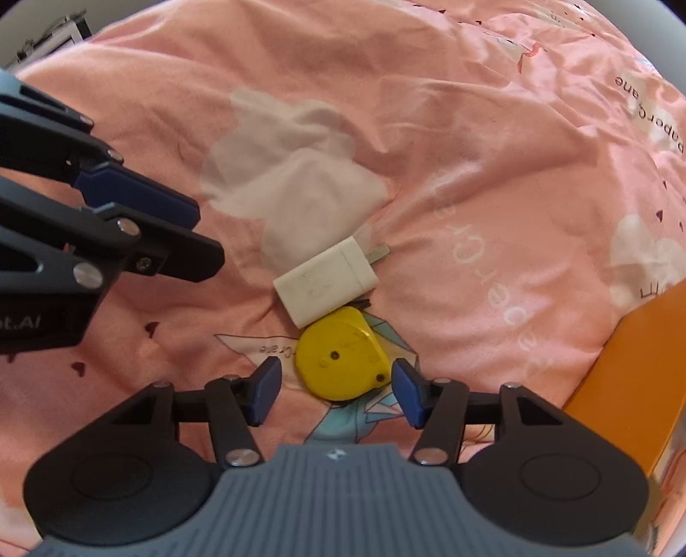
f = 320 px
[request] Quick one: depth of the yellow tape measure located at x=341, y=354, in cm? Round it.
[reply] 19
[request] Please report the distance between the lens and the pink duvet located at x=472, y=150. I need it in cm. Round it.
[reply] 19
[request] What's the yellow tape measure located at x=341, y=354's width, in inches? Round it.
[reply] 2
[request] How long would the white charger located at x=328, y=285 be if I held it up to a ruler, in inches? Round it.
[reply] 3
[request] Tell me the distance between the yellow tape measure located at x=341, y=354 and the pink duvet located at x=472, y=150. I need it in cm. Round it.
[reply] 16
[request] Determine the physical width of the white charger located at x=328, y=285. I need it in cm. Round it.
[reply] 3
